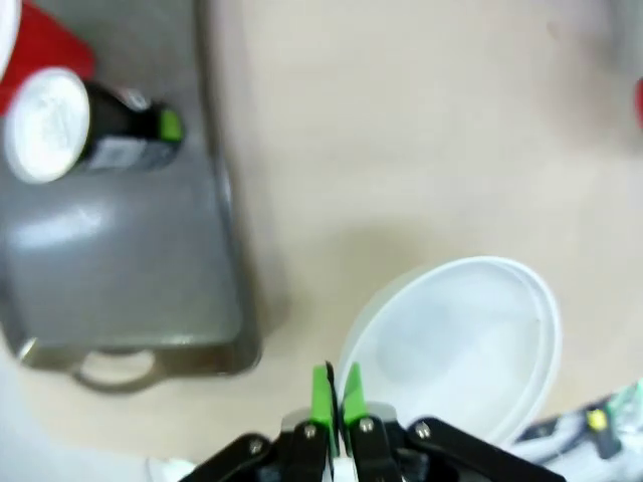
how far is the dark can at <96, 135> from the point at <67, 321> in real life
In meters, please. 0.230 meters
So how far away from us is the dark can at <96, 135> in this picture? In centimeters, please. 13.2 centimeters
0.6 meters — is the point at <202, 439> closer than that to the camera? Yep
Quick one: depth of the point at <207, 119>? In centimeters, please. 23.0 centimeters
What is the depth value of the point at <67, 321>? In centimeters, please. 27.5 centimeters
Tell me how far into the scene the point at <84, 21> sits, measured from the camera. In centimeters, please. 21.2 centimeters
